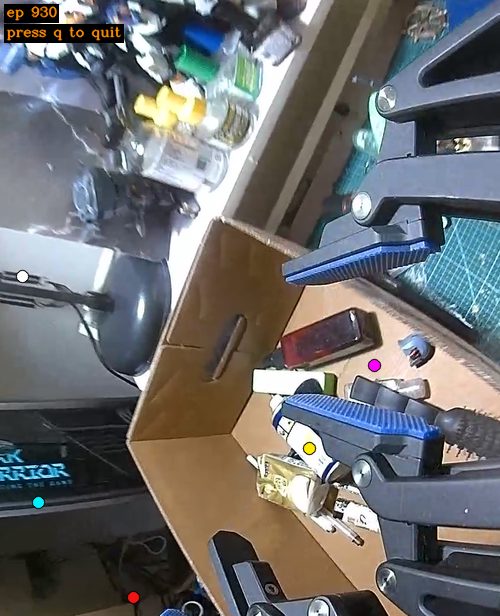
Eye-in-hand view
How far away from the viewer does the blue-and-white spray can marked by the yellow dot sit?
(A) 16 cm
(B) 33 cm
(B)
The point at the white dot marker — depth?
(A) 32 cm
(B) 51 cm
(A)
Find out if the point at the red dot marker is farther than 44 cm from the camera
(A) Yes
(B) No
(A)
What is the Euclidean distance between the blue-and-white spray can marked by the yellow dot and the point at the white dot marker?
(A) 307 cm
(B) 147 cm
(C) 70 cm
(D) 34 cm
(D)
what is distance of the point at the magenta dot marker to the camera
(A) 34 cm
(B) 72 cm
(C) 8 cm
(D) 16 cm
(A)
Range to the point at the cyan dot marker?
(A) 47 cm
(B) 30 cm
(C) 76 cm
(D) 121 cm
(B)
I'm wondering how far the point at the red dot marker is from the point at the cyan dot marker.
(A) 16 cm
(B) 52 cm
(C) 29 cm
(B)
